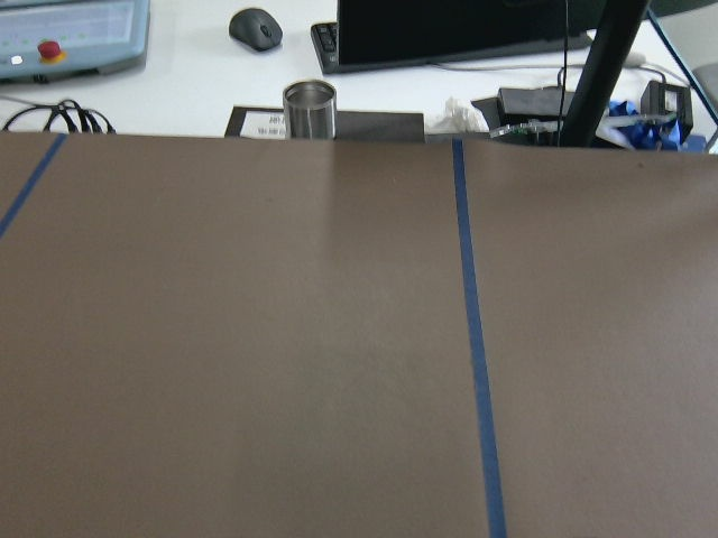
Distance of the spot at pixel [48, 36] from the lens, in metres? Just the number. 0.787
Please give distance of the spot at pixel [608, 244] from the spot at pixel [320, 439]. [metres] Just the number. 0.293
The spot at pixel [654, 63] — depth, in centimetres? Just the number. 81.5
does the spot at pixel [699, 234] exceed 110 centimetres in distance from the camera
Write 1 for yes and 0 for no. 0
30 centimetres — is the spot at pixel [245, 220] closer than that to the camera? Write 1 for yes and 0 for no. 0
